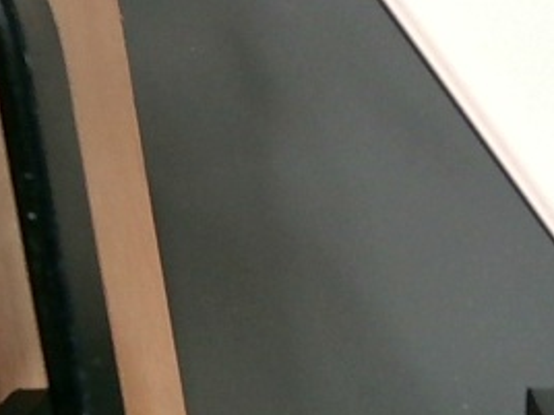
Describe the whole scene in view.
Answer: A plain dark grey surface fills most of the view, with a bright white, straight-edged area cutting across the upper right corner. On the left are a long tan, wood-like strip and a dark, shiny bar-like shape, with more tan at the far left edge. Small dark shapes, likely the gripper's tips, show at the bottom corners.
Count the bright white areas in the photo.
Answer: There is one bright white area.
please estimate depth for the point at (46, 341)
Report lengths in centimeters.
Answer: 13.9 centimeters
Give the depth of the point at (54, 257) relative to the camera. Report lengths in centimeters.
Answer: 13.9 centimeters
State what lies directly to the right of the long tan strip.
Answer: A flat dark grey surface.
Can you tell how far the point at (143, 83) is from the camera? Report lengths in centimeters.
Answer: 41.6 centimeters
